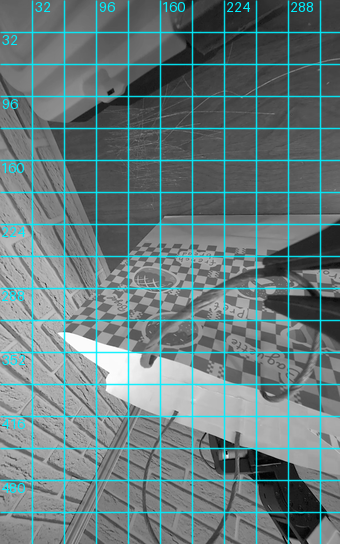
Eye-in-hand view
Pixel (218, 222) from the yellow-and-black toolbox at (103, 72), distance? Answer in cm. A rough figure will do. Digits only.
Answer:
22
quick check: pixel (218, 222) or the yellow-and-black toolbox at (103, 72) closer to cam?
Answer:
yellow-and-black toolbox at (103, 72)
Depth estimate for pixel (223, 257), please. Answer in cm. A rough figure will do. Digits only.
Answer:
25
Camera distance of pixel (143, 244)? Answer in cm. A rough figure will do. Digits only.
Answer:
30
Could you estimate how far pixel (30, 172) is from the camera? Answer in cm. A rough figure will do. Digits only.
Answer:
37
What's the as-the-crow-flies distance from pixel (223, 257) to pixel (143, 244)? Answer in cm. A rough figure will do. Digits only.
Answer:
12
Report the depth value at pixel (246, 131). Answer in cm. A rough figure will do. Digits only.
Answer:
26
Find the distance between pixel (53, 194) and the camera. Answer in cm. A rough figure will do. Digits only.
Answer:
41
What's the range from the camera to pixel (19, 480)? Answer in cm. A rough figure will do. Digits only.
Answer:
42
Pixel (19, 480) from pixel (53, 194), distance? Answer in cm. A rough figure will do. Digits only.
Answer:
63
